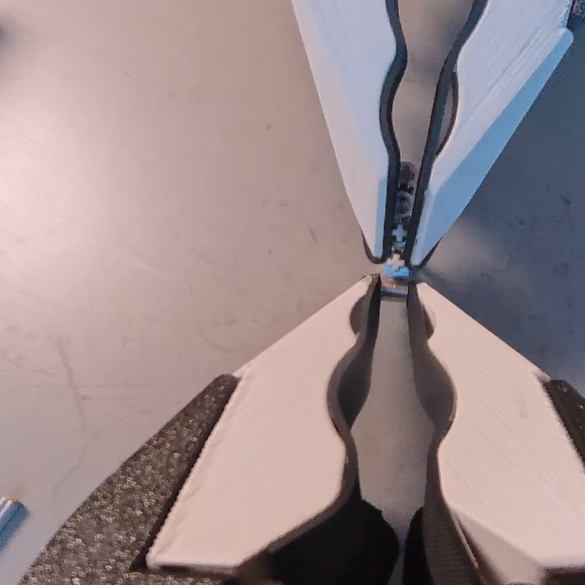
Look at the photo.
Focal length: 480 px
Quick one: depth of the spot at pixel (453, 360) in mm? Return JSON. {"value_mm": 96}
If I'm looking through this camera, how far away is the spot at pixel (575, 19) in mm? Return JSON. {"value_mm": 99}
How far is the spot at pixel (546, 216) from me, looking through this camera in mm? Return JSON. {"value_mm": 174}
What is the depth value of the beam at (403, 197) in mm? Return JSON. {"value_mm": 131}
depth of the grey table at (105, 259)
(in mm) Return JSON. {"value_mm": 178}
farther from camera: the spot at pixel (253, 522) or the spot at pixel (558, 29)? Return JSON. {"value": "spot at pixel (558, 29)"}
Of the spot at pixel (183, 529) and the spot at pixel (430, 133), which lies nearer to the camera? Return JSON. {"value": "spot at pixel (183, 529)"}
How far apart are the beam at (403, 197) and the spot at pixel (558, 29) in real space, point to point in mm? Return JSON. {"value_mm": 52}
